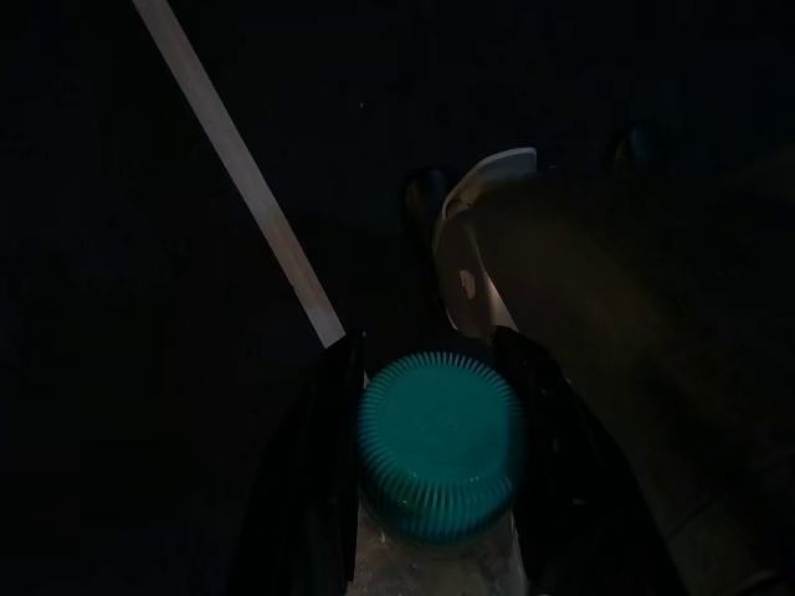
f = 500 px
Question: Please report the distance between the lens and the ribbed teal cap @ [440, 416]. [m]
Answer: 0.084 m

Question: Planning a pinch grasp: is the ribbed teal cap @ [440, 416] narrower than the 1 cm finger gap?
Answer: nope

